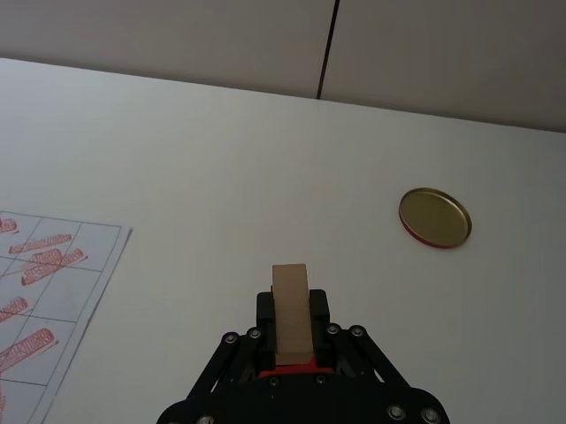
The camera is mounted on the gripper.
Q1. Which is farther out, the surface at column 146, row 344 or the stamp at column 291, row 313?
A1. surface at column 146, row 344

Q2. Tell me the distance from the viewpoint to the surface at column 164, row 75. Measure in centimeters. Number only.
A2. 39

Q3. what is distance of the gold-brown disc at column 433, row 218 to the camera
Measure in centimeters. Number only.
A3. 30

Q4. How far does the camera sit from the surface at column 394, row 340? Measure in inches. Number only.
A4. 9

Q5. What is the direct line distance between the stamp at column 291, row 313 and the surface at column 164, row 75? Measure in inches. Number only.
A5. 13

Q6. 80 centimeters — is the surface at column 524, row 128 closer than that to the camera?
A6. yes

